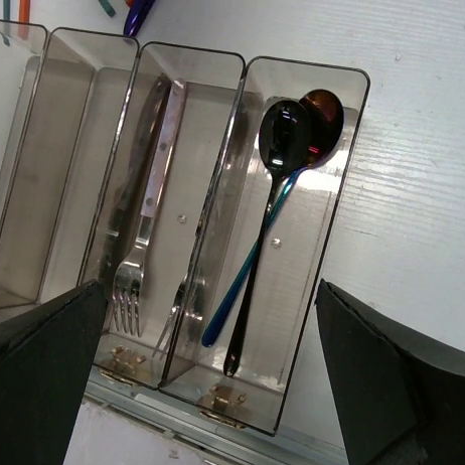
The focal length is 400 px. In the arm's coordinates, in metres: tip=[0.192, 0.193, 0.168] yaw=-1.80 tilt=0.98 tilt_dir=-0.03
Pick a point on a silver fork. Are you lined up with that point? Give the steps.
Silver fork: pixel (131, 292)
Going straight down, the gripper lands at: (277, 282)
Gap right in the picture ~ -0.117 m
Gap up in the picture ~ -0.010 m
Picture right, in the arm's axes = (cos(yaw), sin(yaw)) = (cos(-1.80), sin(-1.80)) = (-0.227, -0.974)
Picture up, in the arm's axes = (-sin(yaw), cos(yaw)) = (0.974, -0.227)
Move = gap right * picture right + gap up * picture up = -0.117 * (-0.227, -0.974) + (-0.010) * (0.974, -0.227) = (0.017, 0.116) m
New position = tip + move = (0.192, 0.193) + (0.017, 0.116) = (0.209, 0.309) m
Distance to move = sqrt(0.017**2 + 0.116**2) = 0.117 m
Lined up (within 0.02 m)? 0.117 >= 0.02, so no
